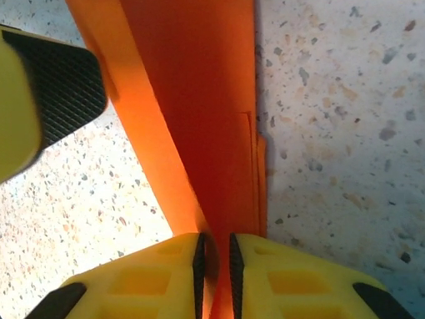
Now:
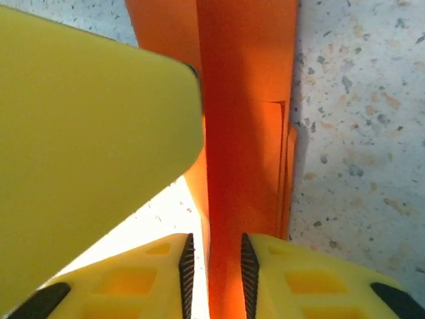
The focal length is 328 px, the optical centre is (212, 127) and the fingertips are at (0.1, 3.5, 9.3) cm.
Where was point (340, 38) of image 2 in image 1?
[296, 29]
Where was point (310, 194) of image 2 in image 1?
[271, 190]
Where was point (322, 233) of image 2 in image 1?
[284, 230]
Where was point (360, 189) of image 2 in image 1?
[320, 185]
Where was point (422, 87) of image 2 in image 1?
[377, 77]
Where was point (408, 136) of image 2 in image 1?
[365, 128]
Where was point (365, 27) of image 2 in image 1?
[320, 16]
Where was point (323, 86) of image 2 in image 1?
[281, 78]
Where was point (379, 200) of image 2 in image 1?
[339, 195]
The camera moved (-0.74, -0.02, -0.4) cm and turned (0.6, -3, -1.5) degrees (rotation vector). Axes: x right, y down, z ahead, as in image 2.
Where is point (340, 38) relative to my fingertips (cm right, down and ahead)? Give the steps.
Same point in image 1: (296, 29)
Lens distortion: small
Without the rotation = (296, 29) rotated by (-0.6, 3, 1.5) degrees = (317, 34)
Shift in x = 317 - 340 = -23 px
Pixels from centre = 317 - 212 = 105 px
Depth = (focal length * move right - pixels from centre * move ahead) / shift = (328 * (-0.74) - 105 * (-0.4)) / (-23) = (-242.72 - (-42)) / (-23) = -200.72 / (-23) = 8.7 cm
Right of the camera = (x - centre x) * depth / focal length = (340 - 212) * 8.7 / 328 = 3.4 cm
Down from the camera = (y - centre y) * depth / focal length = (38 - 127) * 8.7 / 328 = -2.4 cm
Offset = (right, down, depth) - fingertips = (3.4, -2.4, 8.7) - (0.1, 3.5, 9.3) = (3.3, -5.9, -0.6) cm
Between the fingers? no
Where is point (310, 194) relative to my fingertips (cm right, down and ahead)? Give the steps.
Same point in image 1: (271, 190)
Lens distortion: small
Without the rotation = (271, 190) rotated by (-0.6, 3, 1.5) degrees = (287, 196)
Shift in x = 287 - 310 = -23 px
Pixels from centre = 287 - 212 = 75 px
Depth = (focal length * move right - pixels from centre * move ahead) / shift = (328 * (-0.74) - 75 * (-0.4)) / (-23) = (-242.72 - (-30)) / (-23) = -212.72 / (-23) = 9.2 cm
Right of the camera = (x - centre x) * depth / focal length = (310 - 212) * 9.2 / 328 = 2.7 cm
Down from the camera = (y - centre y) * depth / focal length = (194 - 127) * 9.2 / 328 = 1.9 cm
Offset = (right, down, depth) - fingertips = (2.7, 1.9, 9.2) - (0.1, 3.5, 9.3) = (2.6, -1.6, -0.1) cm
Between the fingers? maybe
